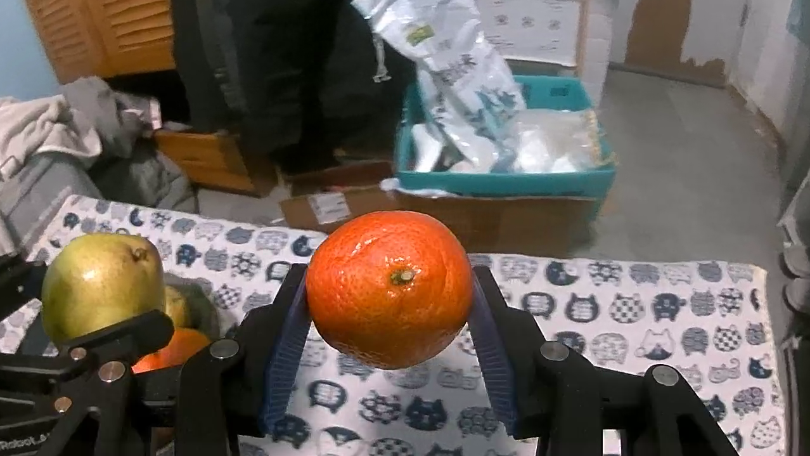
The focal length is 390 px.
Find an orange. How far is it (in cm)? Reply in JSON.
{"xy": [390, 288], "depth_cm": 9.0}
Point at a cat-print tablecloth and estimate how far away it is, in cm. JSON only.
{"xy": [596, 339], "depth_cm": 34.7}
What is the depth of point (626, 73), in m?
1.418
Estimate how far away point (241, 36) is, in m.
0.583
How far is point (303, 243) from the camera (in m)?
0.470
